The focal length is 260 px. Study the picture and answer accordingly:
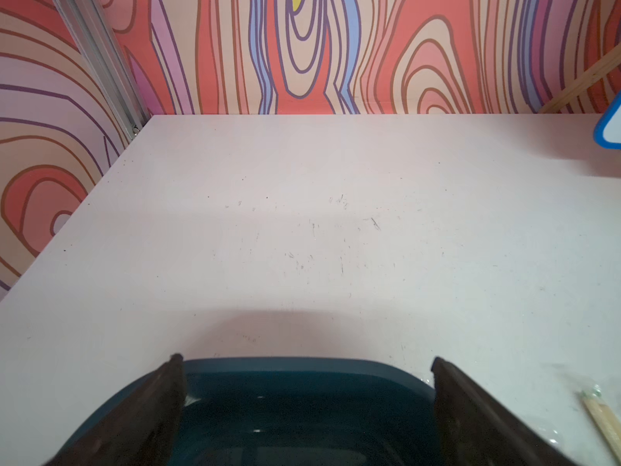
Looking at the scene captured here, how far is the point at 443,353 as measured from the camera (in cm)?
17.3

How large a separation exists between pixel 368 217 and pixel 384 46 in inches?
9.75

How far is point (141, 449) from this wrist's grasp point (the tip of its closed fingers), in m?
0.053

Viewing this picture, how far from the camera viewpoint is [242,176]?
0.295m

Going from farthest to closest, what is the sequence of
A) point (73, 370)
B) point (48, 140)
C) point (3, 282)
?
point (48, 140) → point (3, 282) → point (73, 370)

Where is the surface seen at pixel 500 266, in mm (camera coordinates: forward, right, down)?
(216, 154, 25)

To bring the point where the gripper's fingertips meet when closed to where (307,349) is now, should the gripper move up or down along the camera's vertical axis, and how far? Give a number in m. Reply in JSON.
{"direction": "down", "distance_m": 0.023}

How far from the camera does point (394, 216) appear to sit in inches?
9.92

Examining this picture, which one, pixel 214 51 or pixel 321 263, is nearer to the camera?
pixel 321 263

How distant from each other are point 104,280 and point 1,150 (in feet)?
0.583

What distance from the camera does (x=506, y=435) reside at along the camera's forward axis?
6.3 centimetres

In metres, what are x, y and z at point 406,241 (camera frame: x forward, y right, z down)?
(0.233, 0.085, 0.007)

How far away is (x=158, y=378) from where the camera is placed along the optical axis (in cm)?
8.5

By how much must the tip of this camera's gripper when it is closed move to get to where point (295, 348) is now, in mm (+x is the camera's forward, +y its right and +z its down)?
(79, -7, 23)

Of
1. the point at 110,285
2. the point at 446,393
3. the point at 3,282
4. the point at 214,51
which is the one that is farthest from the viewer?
the point at 214,51

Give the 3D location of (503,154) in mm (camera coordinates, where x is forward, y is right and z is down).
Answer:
(318, 231, -88)

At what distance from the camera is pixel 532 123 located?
363 mm

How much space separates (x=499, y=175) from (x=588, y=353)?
0.181 m

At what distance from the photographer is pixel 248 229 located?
0.243 metres

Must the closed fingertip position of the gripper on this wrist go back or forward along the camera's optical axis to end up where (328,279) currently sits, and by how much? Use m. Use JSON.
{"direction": "forward", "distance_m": 0.112}

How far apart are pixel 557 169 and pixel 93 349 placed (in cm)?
46.5

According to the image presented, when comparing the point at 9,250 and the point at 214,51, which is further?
the point at 214,51

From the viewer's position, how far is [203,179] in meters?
0.291

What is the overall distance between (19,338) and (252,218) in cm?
18.5

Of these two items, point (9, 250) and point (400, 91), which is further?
point (400, 91)

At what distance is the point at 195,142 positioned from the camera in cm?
34.0

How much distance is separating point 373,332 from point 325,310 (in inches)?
1.40
